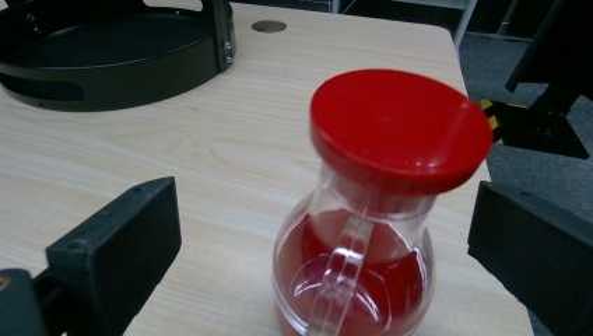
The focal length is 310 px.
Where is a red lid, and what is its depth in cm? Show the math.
Location: (402, 135)
Edge pixels: (311, 107), (484, 155)
Size in pixels = √((484 − 311)² + (155 − 107)²) = 180 px
True size ≈ 3.9 cm
Distance from the camera = focal length × true size / size in pixels = 310 × 3.9 / 180 = 6.7 cm
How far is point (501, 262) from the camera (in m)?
0.079
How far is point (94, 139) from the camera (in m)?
0.244
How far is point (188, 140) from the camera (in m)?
0.245
